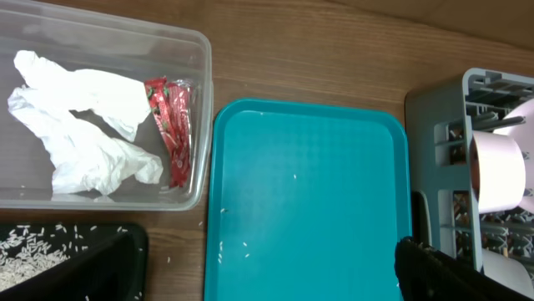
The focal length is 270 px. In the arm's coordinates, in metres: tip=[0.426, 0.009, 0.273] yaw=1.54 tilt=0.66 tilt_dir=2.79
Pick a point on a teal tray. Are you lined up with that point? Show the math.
Teal tray: pixel (310, 218)
Where the gripper would land, going straight down: (215, 209)
Error right in the image ≈ 0.133 m
Error up in the image ≈ -0.012 m
Image right, in the arm's axes = (cos(yaw), sin(yaw)) = (cos(1.54), sin(1.54)) = (0.031, 1.000)
Image up, in the arm's axes = (-sin(yaw), cos(yaw)) = (-1.000, 0.031)
Move = error right × image right + error up × image up = 0.133 × (0.031, 1.000) + (-0.012) × (-1.000, 0.031) = (0.016, 0.133) m
Goal = tip + move = (0.426, 0.009) + (0.016, 0.133) = (0.442, 0.142) m
Length of the move = √(0.016² + 0.133²) = 0.134 m
Lined up (within 0.02 m)? 0.134 ≥ 0.02, so no
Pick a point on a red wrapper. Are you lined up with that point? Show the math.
Red wrapper: pixel (169, 95)
Where the gripper would land, going straight down: (215, 209)
Error right in the image ≈ -0.064 m
Error up in the image ≈ 0.139 m
Image right, in the arm's axes = (cos(yaw), sin(yaw)) = (cos(1.54), sin(1.54)) = (0.031, 1.000)
Image up, in the arm's axes = (-sin(yaw), cos(yaw)) = (-1.000, 0.031)
Move = error right × image right + error up × image up = -0.064 × (0.031, 1.000) + 0.139 × (-1.000, 0.031) = (-0.141, -0.060) m
Goal = tip + move = (0.426, 0.009) + (-0.141, -0.060) = (0.285, -0.051) m
Length of the move = √((-0.141)² + (-0.060)²) = 0.153 m
Lined up (within 0.02 m)? 0.153 ≥ 0.02, so no
